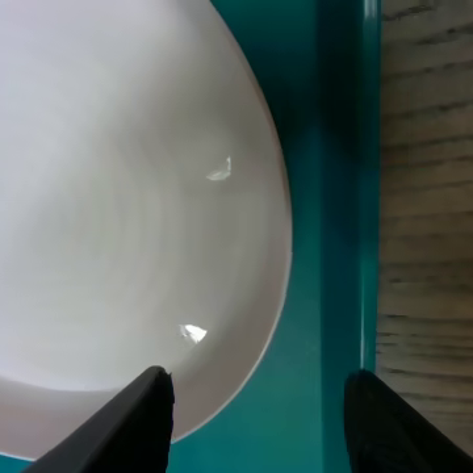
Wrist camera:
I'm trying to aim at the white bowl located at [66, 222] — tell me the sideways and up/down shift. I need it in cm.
6.3 to the left / 1.6 up
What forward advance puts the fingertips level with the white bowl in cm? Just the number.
5.7
